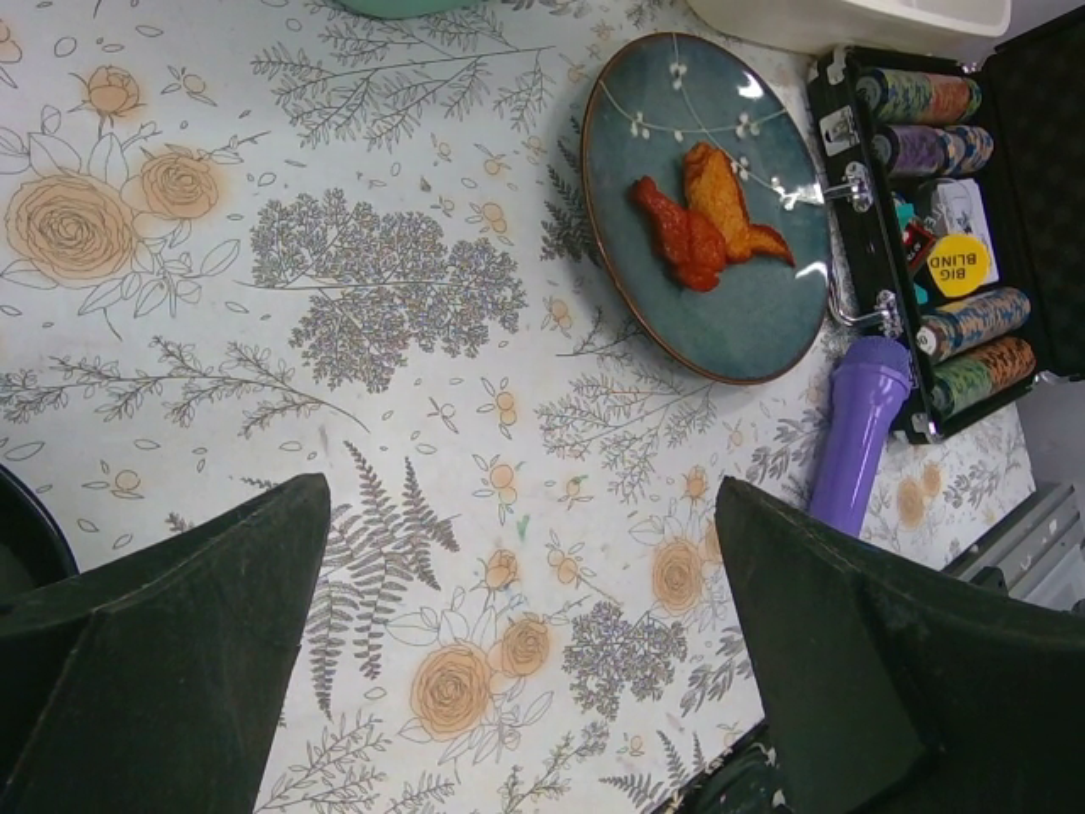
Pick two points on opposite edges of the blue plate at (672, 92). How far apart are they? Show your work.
Real size: about 20.7 cm
Edges: (654, 36), (759, 380)
Size in pixels = sqrt((759 - 654)^2 + (380 - 36)^2) = 360 px
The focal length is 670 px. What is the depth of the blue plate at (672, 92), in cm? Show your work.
Distance = focal length * real size / size in pixels = 670 * 20.7 / 360 = 38.5 cm
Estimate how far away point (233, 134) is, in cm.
27.0
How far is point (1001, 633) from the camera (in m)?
0.066
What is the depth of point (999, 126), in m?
0.584
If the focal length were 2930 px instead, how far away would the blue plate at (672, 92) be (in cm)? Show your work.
Distance = focal length * real size / size in pixels = 2930 * 20.7 / 360 = 168.5 cm
